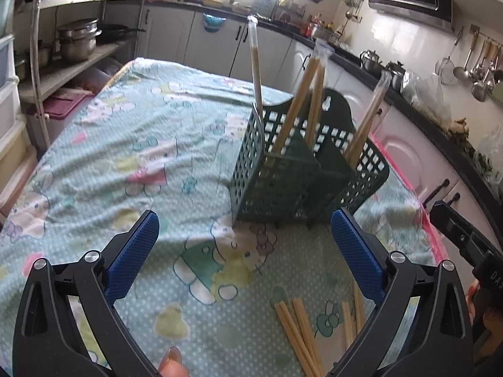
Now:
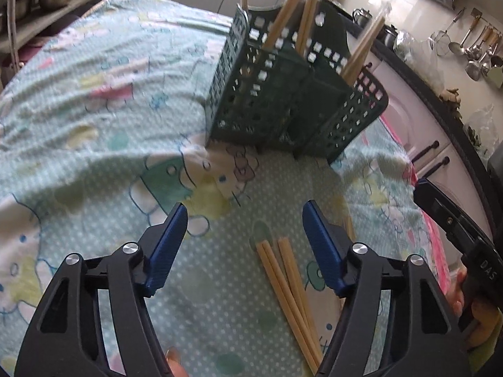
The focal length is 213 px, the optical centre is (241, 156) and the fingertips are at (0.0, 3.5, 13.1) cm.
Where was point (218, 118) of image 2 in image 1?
[242, 207]
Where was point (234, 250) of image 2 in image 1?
[257, 310]
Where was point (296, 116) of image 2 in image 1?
[308, 197]
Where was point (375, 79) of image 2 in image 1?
[378, 150]
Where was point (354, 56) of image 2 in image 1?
[359, 131]
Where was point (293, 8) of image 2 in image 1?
[302, 99]
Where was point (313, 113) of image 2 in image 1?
[322, 195]
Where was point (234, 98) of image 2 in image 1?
[254, 192]
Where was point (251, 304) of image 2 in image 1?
[270, 348]
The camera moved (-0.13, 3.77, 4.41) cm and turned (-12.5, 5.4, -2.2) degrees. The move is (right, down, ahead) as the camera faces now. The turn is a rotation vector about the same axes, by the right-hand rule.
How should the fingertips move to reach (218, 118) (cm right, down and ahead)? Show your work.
In image 1: (242, 207)
Lens distortion: small
Corrected for the turn = (242, 207) rotated by (12.5, -5.4, 2.2) degrees = (221, 159)
Shift in y = 159 − 118 = 41 px
Pixels from centre = 159 − 156 = 3 px
Depth = (focal length × move down − pixels from centre × move ahead) / shift = (213 × 3.77 − 3 × 4.41) / 41 = (803.01 − 13.23) / 41 = 789.78 / 41 = 19.3 cm
Right of the camera = (x − centre x) × depth / focal length = (218 − 241) × 19.3 / 213 = -2.1 cm
Down from the camera = (y − centre y) × depth / focal length = (118 − 156) × 19.3 / 213 = -3.4 cm
Offset = (right, down, depth) − fingertips = (-2.1, -3.4, 19.3) − (0.0, 3.5, 13.1) = (-2.1, -6.9, 6.2) cm
Between the fingers? no
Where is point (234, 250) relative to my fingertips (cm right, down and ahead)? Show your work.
In image 1: (257, 310)
Lens distortion: too large to triangulate
Depth ≈ 15.2 cm
Right of the camera ≈ -0.6 cm
Down from the camera ≈ 7.2 cm
Offset = (right, down, depth) − fingertips = (-0.6, 7.2, 15.2) − (0.0, 3.5, 13.1) = (-0.6, 3.7, 2.1) cm
Between the fingers? no
